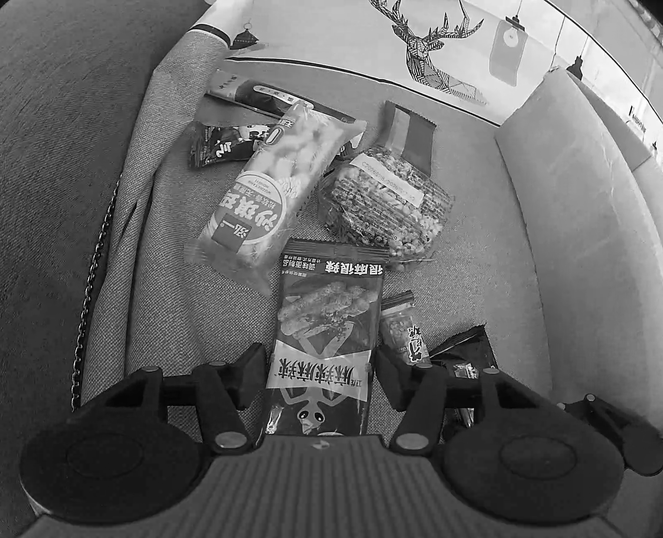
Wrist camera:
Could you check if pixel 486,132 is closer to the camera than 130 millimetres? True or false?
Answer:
False.
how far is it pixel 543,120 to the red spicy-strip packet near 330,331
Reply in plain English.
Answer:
About 291 millimetres apart.
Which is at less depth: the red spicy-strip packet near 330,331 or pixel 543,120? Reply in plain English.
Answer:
The red spicy-strip packet near 330,331 is in front.
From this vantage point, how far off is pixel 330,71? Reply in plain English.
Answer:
That's 268 millimetres.
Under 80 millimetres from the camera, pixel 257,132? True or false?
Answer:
False.
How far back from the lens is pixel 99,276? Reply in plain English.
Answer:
Roughly 131 millimetres from the viewpoint.
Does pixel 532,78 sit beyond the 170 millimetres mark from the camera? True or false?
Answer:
True.
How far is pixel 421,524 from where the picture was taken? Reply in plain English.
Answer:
38 millimetres, roughly.
